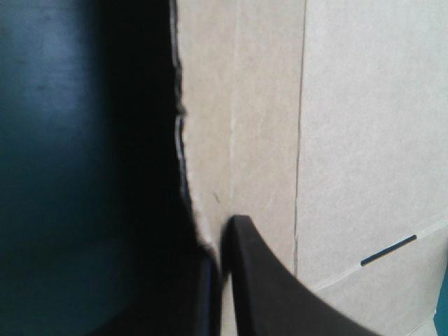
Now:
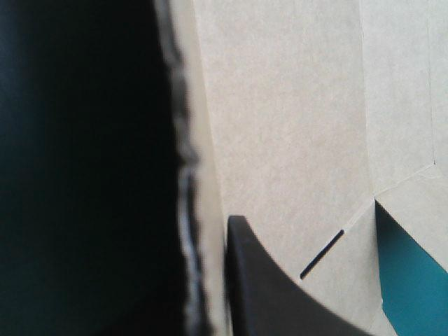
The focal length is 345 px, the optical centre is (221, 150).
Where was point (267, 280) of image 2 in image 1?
on the gripper
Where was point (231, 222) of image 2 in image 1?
on the gripper
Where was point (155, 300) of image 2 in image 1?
on the gripper
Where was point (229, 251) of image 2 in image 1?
on the gripper
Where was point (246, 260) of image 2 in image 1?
on the gripper
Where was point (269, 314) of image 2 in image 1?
on the gripper
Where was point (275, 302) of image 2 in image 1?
on the gripper
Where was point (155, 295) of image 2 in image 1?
on the gripper
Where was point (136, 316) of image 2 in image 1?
on the gripper
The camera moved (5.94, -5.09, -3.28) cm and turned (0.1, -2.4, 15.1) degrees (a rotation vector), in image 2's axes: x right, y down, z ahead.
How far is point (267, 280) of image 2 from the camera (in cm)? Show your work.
Match in image 1: it moves with the camera, so can't triangulate
Estimated depth: about 7.8 cm
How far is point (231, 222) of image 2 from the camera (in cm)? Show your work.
Match in image 1: it moves with the camera, so can't triangulate
Estimated depth: about 11.1 cm
